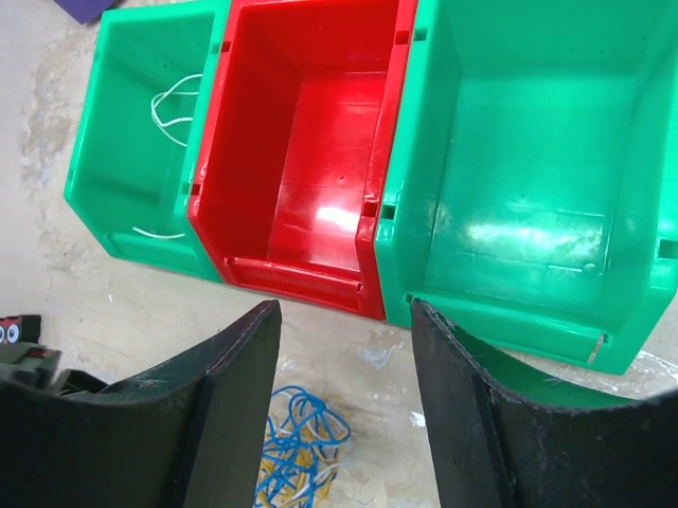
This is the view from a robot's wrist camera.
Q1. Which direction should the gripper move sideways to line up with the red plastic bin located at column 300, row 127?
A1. Left

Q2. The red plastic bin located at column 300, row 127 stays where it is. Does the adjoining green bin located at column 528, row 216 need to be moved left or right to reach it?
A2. Left

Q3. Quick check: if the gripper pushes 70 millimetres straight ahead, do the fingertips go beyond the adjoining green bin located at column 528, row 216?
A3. No

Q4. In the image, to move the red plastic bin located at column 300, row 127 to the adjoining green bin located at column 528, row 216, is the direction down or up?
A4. Down

